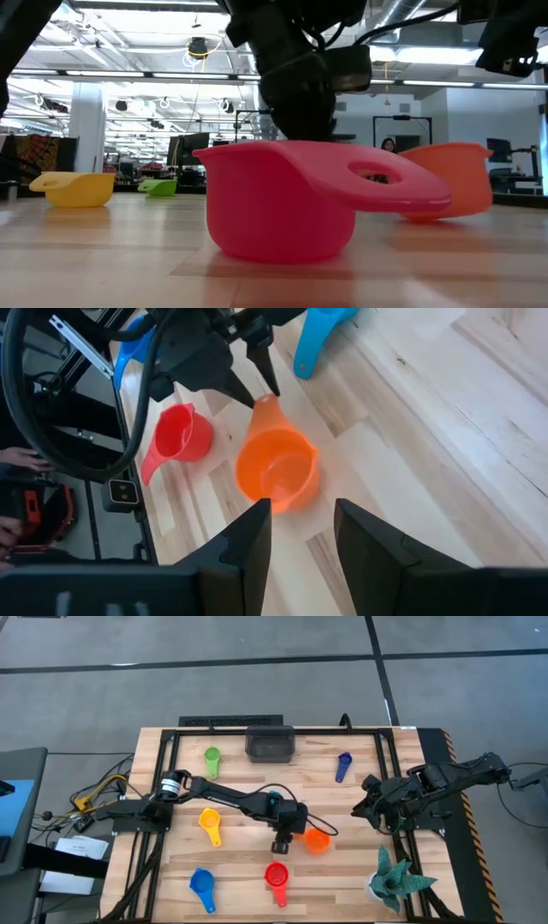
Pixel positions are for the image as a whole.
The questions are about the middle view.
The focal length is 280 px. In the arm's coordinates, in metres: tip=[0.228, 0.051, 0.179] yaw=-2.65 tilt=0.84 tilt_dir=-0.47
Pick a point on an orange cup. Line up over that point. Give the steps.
Orange cup: pixel (276, 470)
Where the gripper would land: (397, 533)
Error right in the image: about -0.127 m
Error up in the image: about 0.078 m
Image right, in the arm's axes = (cos(yaw), sin(yaw)) = (cos(-2.65), sin(-2.65)) = (-0.882, -0.472)
Image up, in the arm's axes = (-sin(yaw), cos(yaw)) = (0.472, -0.882)
Move = error right * image right + error up * image up = -0.127 * (-0.882, -0.472) + 0.078 * (0.472, -0.882) = (0.149, -0.009) m
Goal = tip + move = (0.228, 0.051) + (0.149, -0.009) = (0.377, 0.042) m
Length of the move = sqrt(0.149^2 + (-0.009)^2) = 0.149 m
Lined up before the move (within 0.02 m)? 0.149 >= 0.02, so no
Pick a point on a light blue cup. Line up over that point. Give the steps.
Light blue cup: pixel (316, 338)
Where the gripper would land: (397, 533)
Error right in the image: about -0.055 m
Error up in the image: about 0.223 m
Image right, in the arm's axes = (cos(yaw), sin(yaw)) = (cos(-2.65), sin(-2.65)) = (-0.882, -0.472)
Image up, in the arm's axes = (-sin(yaw), cos(yaw)) = (0.472, -0.882)
Move = error right * image right + error up * image up = -0.055 * (-0.882, -0.472) + 0.223 * (0.472, -0.882) = (0.154, -0.171) m
Goal = tip + move = (0.228, 0.051) + (0.154, -0.171) = (0.382, -0.120) m
Length of the move = sqrt(0.154^2 + (-0.171)^2) = 0.230 m
Lined up before the move (within 0.02 m)? 0.230 >= 0.02, so no
